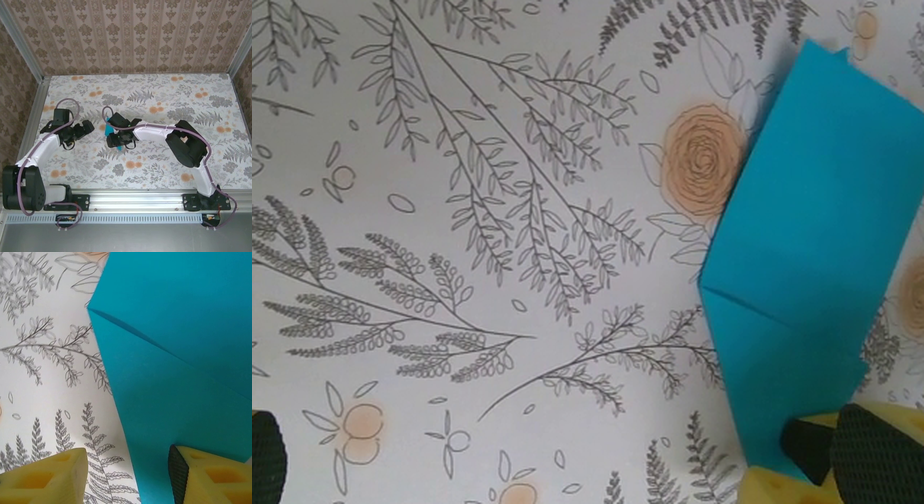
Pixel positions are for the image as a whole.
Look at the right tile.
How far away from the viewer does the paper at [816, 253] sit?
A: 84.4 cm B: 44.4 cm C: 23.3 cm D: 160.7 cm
C
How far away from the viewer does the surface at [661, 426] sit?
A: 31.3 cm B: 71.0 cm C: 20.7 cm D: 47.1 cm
C
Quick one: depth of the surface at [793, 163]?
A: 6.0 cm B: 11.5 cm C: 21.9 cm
C
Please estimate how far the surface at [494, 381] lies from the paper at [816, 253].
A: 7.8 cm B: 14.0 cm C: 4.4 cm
B
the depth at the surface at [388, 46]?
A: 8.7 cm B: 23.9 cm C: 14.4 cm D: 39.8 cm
C
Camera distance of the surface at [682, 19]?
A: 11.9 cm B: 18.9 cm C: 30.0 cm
B
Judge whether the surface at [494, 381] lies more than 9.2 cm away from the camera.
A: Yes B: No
A
